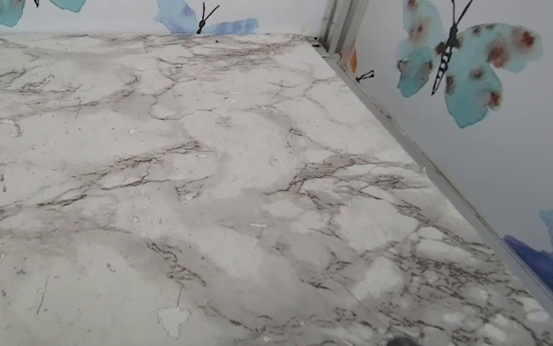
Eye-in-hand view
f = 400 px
The estimated depth of the point at (12, 86) from the camera is 11.8in.
The camera's distance to the point at (175, 118) comes out to 12.7in.
The camera sees the point at (439, 150) at a depth of 17.0in.
By my estimate, the point at (438, 82) is 17.0in from the camera.
Seen from the camera, the point at (472, 0) lies at a depth of 15.7in.
In this image, the point at (149, 30) is behind the point at (60, 220) by roughly 9.0in.
From the point at (149, 30) to the point at (472, 0) it is 12.7in.
